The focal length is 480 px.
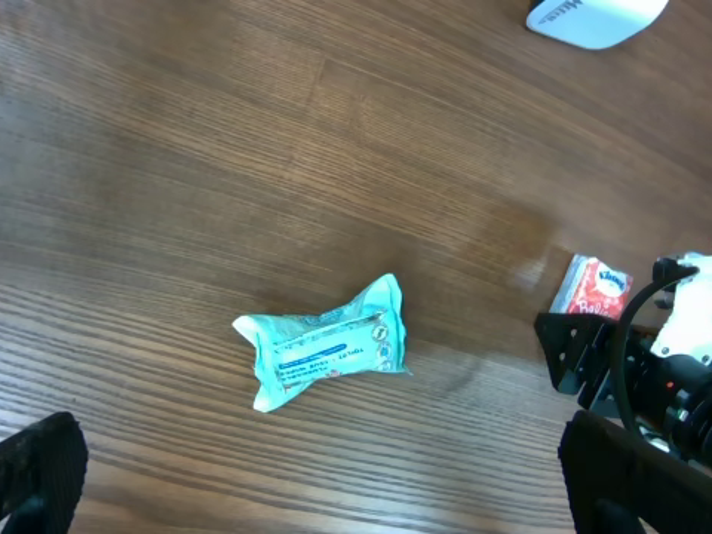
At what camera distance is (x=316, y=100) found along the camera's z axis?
35.6 centimetres

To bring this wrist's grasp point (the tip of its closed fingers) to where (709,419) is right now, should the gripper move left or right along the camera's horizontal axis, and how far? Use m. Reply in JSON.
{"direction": "right", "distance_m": 0.217}

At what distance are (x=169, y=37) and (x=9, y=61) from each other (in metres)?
0.101

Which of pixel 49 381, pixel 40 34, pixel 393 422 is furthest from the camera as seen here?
pixel 393 422

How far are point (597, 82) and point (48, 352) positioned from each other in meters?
0.491

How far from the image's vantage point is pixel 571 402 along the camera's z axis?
46.6 cm

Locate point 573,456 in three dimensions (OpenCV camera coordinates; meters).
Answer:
(0.041, 0.036, 0.094)

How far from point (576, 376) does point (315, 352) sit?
0.199 metres

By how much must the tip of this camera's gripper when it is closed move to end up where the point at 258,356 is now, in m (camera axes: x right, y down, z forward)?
(-0.061, 0.028, 0.235)

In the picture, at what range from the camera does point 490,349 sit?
42.9 cm

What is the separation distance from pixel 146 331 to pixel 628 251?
430 mm

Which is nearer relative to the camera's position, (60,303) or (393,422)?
(60,303)

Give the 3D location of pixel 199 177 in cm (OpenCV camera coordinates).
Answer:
(-11.1, -6.4, 33.5)

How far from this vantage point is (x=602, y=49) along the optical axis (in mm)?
432

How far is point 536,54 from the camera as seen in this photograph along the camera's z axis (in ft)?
1.349

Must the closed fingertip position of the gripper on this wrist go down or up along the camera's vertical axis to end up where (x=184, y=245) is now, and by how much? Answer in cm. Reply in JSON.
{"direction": "up", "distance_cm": 4.9}

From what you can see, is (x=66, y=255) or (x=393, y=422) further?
(x=393, y=422)

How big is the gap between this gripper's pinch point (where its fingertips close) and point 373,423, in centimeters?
32.1

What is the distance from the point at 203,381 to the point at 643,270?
41.5cm

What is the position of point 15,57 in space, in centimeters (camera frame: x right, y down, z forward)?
(-21.8, -13.4, 29.2)

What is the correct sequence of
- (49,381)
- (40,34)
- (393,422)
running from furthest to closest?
(393,422)
(49,381)
(40,34)

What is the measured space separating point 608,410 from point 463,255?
155mm

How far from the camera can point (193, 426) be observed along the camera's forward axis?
35.4 centimetres

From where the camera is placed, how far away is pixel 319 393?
383 millimetres

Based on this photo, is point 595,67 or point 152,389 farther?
point 595,67

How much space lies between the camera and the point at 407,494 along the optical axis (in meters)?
0.420

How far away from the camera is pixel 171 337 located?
1.119 ft
